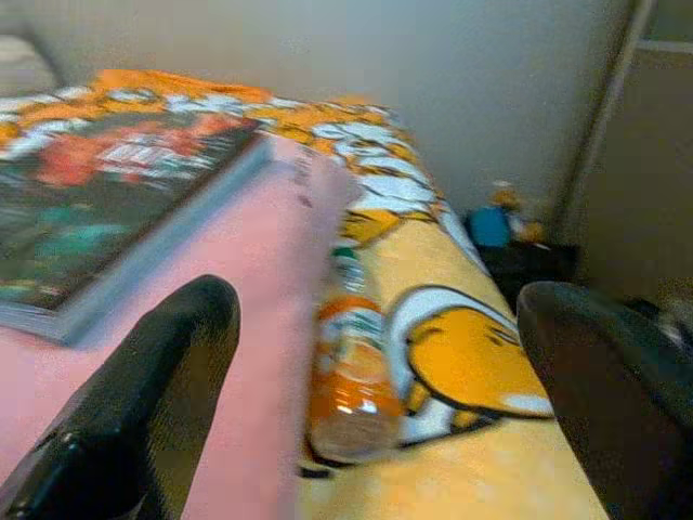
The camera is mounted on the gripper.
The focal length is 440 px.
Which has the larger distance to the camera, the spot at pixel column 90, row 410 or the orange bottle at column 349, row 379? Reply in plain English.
From the camera's viewpoint, the farther of the spot at pixel column 90, row 410 and the orange bottle at column 349, row 379 is the orange bottle at column 349, row 379.
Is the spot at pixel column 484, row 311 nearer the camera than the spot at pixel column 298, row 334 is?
No.
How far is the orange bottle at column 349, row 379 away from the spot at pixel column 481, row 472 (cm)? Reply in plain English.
The distance from the orange bottle at column 349, row 379 to the spot at pixel column 481, row 472 is 9.2 cm.
